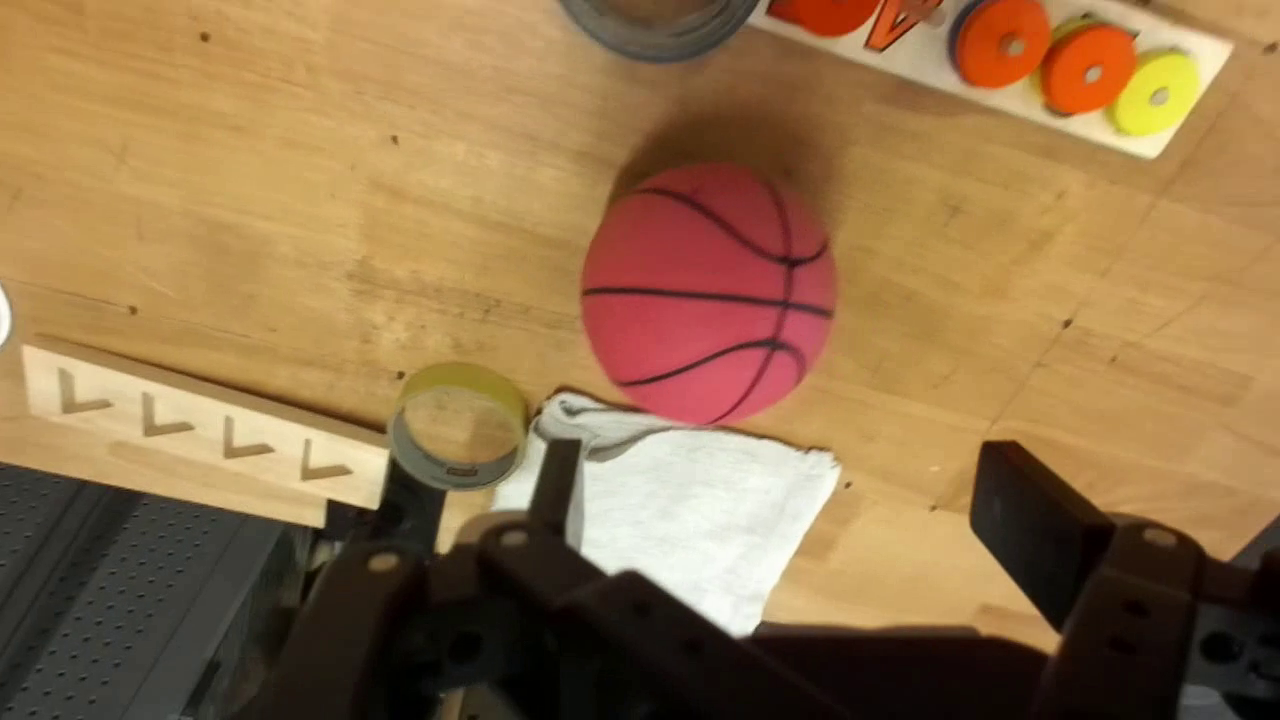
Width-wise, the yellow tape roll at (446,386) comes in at 0.08 m.
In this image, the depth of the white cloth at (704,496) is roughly 0.49 m.
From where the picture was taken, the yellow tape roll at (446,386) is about 0.42 m away.
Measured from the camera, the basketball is 0.28 m away.
